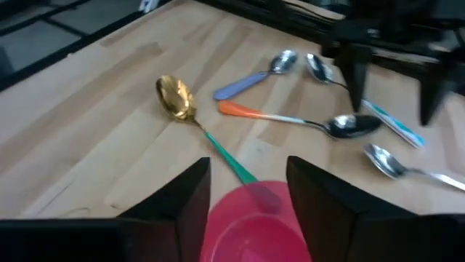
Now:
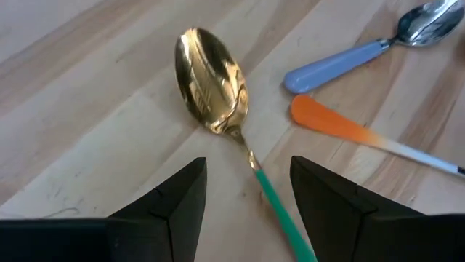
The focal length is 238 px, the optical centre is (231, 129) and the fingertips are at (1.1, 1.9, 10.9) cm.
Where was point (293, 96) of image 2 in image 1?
[219, 101]
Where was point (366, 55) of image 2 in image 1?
[255, 79]
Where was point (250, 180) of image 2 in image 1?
[204, 139]
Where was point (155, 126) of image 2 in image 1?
[149, 123]
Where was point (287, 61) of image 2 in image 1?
[215, 86]
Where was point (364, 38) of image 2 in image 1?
[254, 72]
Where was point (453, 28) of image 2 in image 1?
[294, 63]
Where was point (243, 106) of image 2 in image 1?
[193, 105]
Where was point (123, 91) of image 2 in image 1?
[128, 110]
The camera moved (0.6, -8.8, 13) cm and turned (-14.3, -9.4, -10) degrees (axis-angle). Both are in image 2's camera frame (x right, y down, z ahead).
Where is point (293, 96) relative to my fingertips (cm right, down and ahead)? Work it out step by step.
In image 1: (219, 101)
Lens distortion: small
With the camera's turn undone = (219, 101) rotated by (14.3, 9.4, 10) degrees = (270, 39)
Parallax in y = 39 − 96 = -57 px
Pixels from centre = 39 − 129 = -90 px
Depth = (focal length × move down − pixels from centre × move ahead) / parallax = (238 × (-8.8) − (-90) × 13) / (-57) = (-2094.4 − (-1170)) / (-57) = -924.4 / (-57) = 16.2 cm
Right of the camera = (x − centre x) × depth / focal length = (293 − 231) × 16.2 / 238 = 4.2 cm
Down from the camera = (y − centre y) × depth / focal length = (96 − 129) × 16.2 / 238 = -2.2 cm
Offset = (right, down, depth) − fingertips = (4.2, -2.2, 16.2) − (1.1, 1.9, 10.9) = (3.1, -4.1, 5.3) cm
Is that point where the fingertips would close? no
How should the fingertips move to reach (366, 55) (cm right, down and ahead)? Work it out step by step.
In image 1: (255, 79)
Lens distortion: small
With the camera's turn undone = (255, 79) rotated by (14.3, 9.4, 10) degrees = (315, 19)
Parallax in x = 315 − 366 = -51 px
Pixels from centre = 315 − 231 = 84 px
Depth = (focal length × move right − pixels from centre × move ahead) / parallax = (238 × 0.6 − 84 × 13) / (-51) = (142.8 − 1092) / (-51) = -949.2 / (-51) = 18.6 cm
Right of the camera ≈ 10.7 cm
Down from the camera ≈ -5.9 cm
Offset = (right, down, depth) − fingertips = (10.7, -5.9, 18.6) − (1.1, 1.9, 10.9) = (9.6, -7.8, 7.7) cm
Is that point where the fingertips would close? no
